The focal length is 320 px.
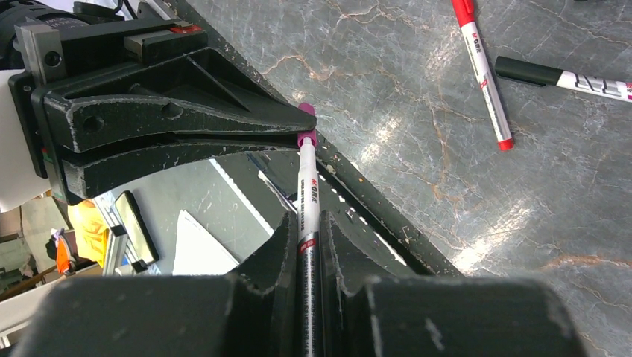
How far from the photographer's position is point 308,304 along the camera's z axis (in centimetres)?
9.8

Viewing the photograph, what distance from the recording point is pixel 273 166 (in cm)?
40.7

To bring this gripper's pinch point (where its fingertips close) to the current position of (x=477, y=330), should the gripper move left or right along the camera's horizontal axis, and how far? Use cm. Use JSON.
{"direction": "right", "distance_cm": 1.7}

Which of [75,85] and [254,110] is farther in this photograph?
[254,110]

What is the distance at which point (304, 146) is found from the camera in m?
0.178

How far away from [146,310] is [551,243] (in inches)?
11.49

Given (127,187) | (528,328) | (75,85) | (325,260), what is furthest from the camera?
(127,187)

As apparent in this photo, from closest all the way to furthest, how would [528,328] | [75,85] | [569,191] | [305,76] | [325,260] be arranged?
[528,328]
[325,260]
[75,85]
[569,191]
[305,76]

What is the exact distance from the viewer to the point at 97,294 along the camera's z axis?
33 mm

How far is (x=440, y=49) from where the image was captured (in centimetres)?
26.3

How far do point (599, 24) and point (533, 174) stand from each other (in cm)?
10.4

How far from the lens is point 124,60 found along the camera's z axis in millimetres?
160

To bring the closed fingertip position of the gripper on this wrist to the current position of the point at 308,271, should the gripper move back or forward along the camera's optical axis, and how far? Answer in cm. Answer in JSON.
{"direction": "back", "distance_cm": 4.1}

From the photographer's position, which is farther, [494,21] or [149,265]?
[149,265]

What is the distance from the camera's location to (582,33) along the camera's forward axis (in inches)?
8.23

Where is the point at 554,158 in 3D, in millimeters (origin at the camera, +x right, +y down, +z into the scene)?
(174, -16, 232)

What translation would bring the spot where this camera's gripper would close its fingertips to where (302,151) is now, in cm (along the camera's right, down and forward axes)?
(-0.6, -3.3, 2.7)

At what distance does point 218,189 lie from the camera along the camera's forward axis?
490 mm

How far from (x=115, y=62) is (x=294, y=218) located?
118 millimetres

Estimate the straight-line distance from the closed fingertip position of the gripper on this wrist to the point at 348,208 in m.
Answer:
0.208

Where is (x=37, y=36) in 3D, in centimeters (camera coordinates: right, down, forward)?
(-10.0, -5.2, 11.5)

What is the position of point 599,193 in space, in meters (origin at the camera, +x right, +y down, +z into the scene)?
(0.197, 0.010, 0.220)

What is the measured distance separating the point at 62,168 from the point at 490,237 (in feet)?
0.967

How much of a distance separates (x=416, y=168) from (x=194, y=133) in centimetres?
20.4

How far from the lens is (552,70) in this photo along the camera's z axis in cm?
21.5

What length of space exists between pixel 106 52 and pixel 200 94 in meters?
0.047

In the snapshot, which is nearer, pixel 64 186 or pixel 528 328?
pixel 528 328
